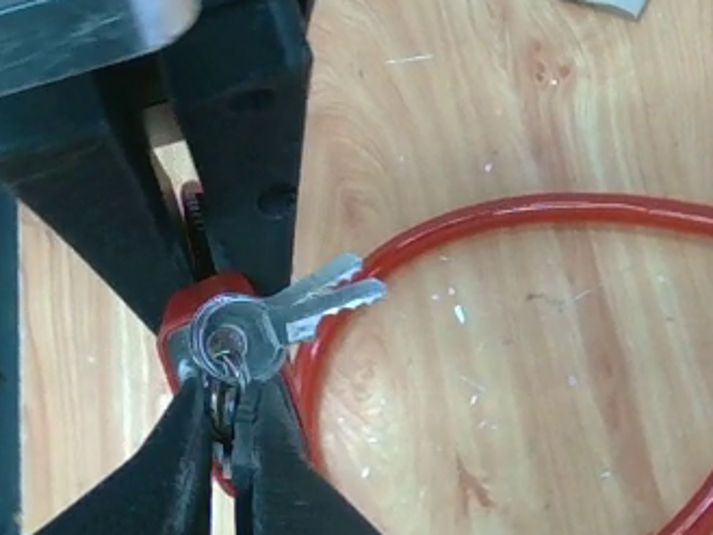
How far into the scene is the surface at 115,525, counting from the camera?
Answer: roughly 8.6 cm
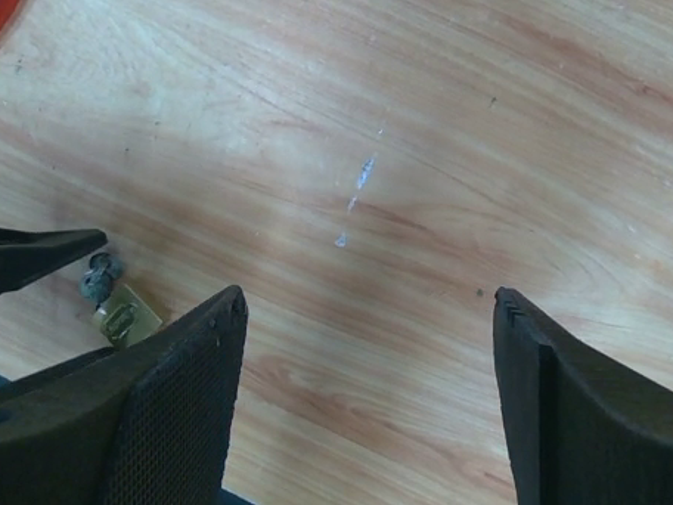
How far into the scene is the surface at 124,64, counting from the camera?
Answer: roughly 28.9 cm
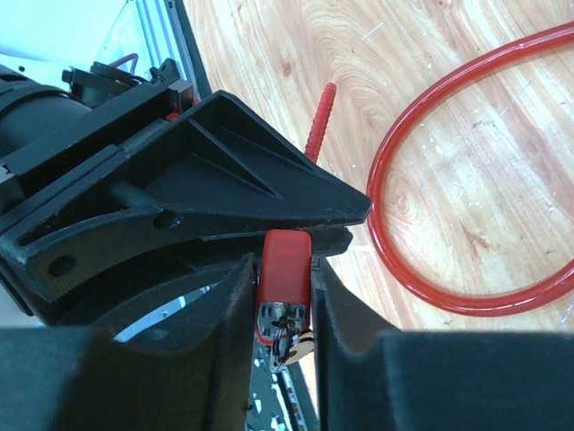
How far into the scene is the surface at 149,190, counting from the camera?
Answer: roughly 14.1 cm
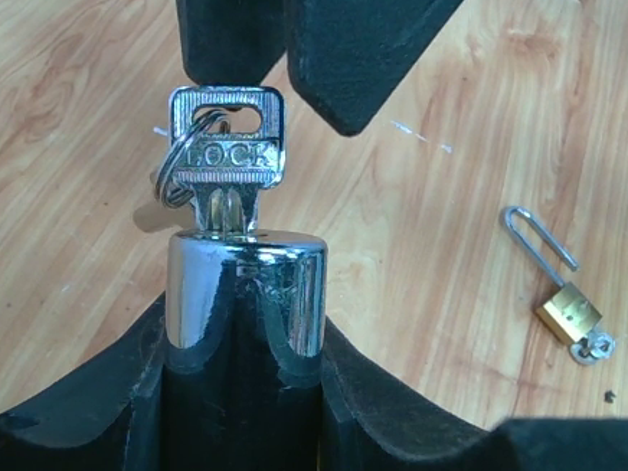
How far into the scene is the surface at 248,117, counting from the camera?
Answer: roughly 9.8 cm
